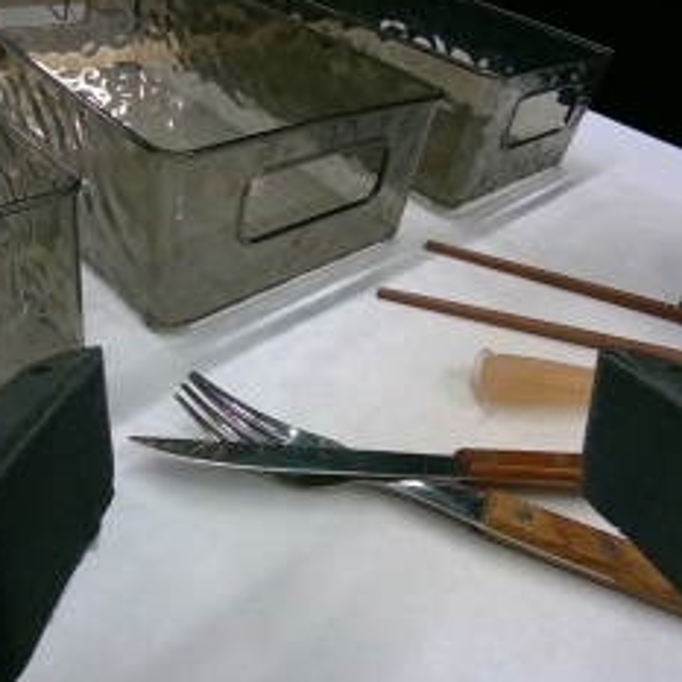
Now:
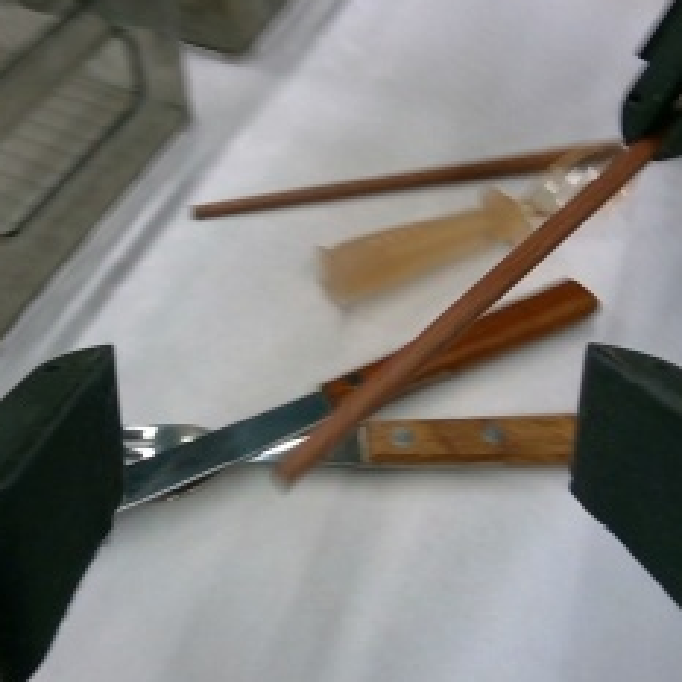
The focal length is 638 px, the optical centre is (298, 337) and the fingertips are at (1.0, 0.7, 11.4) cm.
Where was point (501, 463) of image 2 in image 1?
[611, 579]
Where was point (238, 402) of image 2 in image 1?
[375, 440]
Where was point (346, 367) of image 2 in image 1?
[482, 446]
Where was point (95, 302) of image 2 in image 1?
[277, 326]
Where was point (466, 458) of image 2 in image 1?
[578, 556]
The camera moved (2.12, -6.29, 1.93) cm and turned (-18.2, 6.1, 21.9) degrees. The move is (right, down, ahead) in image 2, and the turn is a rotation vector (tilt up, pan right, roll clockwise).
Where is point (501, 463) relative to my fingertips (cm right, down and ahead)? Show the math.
Same point in image 1: (611, 579)
Lens distortion: small
With the camera's turn undone = (611, 579) rotated by (18.2, -6.1, -21.9) degrees = (546, 256)
Parallax in y = 256 - 463 = -207 px
Pixels from centre = 256 - 337 = -81 px
Depth = (focal length * move down - pixels from centre * move ahead) / parallax = (638 * (-6.29) - (-81) * 1.93) / (-207) = (-4013.02 - (-156.33)) / (-207) = -3856.69 / (-207) = 18.6 cm
Right of the camera = (x - centre x) * depth / focal length = (501 - 298) * 18.6 / 638 = 5.9 cm
Down from the camera = (y - centre y) * depth / focal length = (463 - 337) * 18.6 / 638 = 3.7 cm
Offset = (right, down, depth) - fingertips = (5.9, 3.7, 18.6) - (1.0, 0.7, 11.4) = (4.9, 3.0, 7.2) cm
Would closing now pinch that exact spot? no
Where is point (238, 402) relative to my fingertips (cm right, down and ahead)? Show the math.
Same point in image 1: (375, 440)
Lens distortion: small
With the camera's turn undone = (375, 440) rotated by (18.2, -6.1, -21.9) degrees = (302, 217)
Parallax in y = 217 - 402 = -185 px
Pixels from centre = 217 - 337 = -120 px
Depth = (focal length * move down - pixels from centre * move ahead) / parallax = (638 * (-6.29) - (-120) * 1.93) / (-185) = (-4013.02 - (-231.6)) / (-185) = -3781.42 / (-185) = 20.4 cm
Right of the camera = (x - centre x) * depth / focal length = (238 - 298) * 20.4 / 638 = -1.9 cm
Down from the camera = (y - centre y) * depth / focal length = (402 - 337) * 20.4 / 638 = 2.1 cm
Offset = (right, down, depth) - fingertips = (-1.9, 2.1, 20.4) - (1.0, 0.7, 11.4) = (-2.9, 1.4, 9.0) cm
Would closing now pinch that exact spot? no
